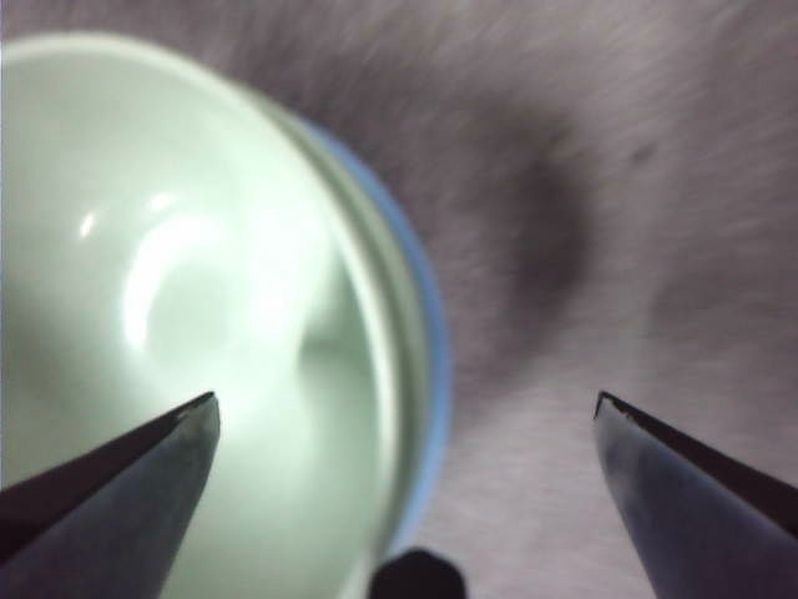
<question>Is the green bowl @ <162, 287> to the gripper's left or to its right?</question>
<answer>left</answer>
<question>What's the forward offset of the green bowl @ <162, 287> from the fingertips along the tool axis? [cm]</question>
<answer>5.9 cm</answer>
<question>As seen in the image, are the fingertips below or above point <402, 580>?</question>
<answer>above</answer>
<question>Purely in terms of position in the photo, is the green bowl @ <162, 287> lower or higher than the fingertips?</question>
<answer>higher</answer>
